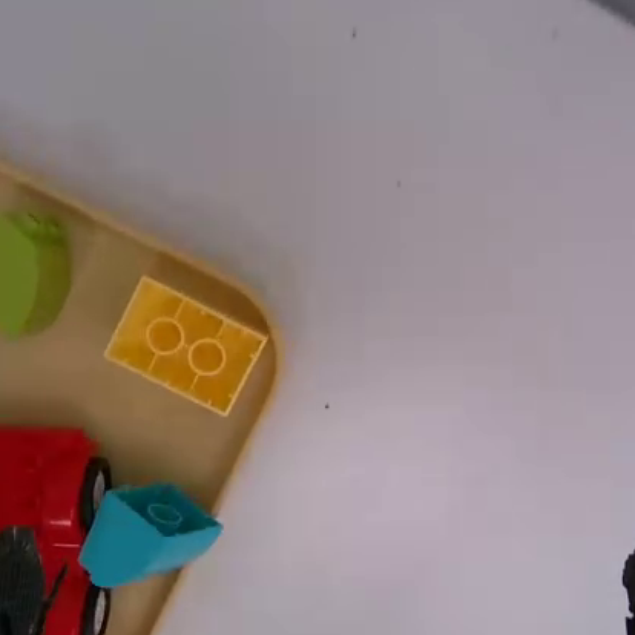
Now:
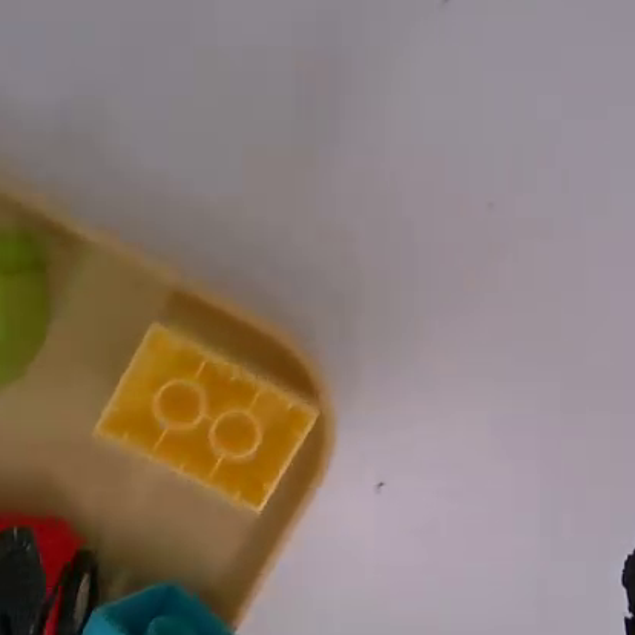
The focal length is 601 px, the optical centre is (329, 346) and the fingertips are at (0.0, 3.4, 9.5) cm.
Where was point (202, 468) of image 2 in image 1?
[183, 383]
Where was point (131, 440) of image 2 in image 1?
[130, 363]
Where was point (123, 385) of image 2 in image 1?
[123, 322]
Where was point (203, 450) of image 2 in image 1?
[183, 369]
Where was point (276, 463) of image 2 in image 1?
[237, 379]
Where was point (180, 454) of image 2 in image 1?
[166, 373]
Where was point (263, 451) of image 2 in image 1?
[227, 369]
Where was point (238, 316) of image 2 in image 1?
[207, 272]
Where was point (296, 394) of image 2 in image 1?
[251, 327]
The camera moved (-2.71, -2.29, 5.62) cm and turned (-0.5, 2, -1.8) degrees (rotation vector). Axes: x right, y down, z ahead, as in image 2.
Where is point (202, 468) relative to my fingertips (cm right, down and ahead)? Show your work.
Same point in image 1: (183, 383)
Lens distortion: small
Without the rotation = (183, 383) rotated by (0.5, -2, 1.8) degrees = (160, 373)
Disparity in y = 373 - 468 = -95 px
Pixels from centre = 373 - 346 = 27 px
Depth = (focal length * move down - pixels from centre * move ahead) / disparity = (601 * (-2.29) - 27 * 5.62) / (-95) = (-1376.29 - 151.74) / (-95) = -1528.03 / (-95) = 16.1 cm
Right of the camera = (x - centre x) * depth / focal length = (202 - 329) * 16.1 / 601 = -3.4 cm
Down from the camera = (y - centre y) * depth / focal length = (468 - 346) * 16.1 / 601 = 3.3 cm
Offset = (right, down, depth) - fingertips = (-3.4, 3.3, 16.1) - (0.0, 3.4, 9.5) = (-3.4, -0.1, 6.6) cm
Would the fingertips close on that exact spot? no
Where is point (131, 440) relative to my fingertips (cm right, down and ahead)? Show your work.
Same point in image 1: (130, 363)
Lens distortion: small
Without the rotation = (130, 363) rotated by (0.5, -2, 1.8) degrees = (106, 351)
Disparity in y = 351 - 440 = -89 px
Pixels from centre = 351 - 346 = 5 px
Depth = (focal length * move down - pixels from centre * move ahead) / disparity = (601 * (-2.29) - 5 * 5.62) / (-89) = (-1376.29 - 28.1) / (-89) = -1404.39 / (-89) = 15.8 cm
Right of the camera = (x - centre x) * depth / focal length = (131 - 329) * 15.8 / 601 = -5.2 cm
Down from the camera = (y - centre y) * depth / focal length = (440 - 346) * 15.8 / 601 = 2.5 cm
Offset = (right, down, depth) - fingertips = (-5.2, 2.5, 15.8) - (0.0, 3.4, 9.5) = (-5.2, -0.9, 6.3) cm
Would the fingertips close on that exact spot? no
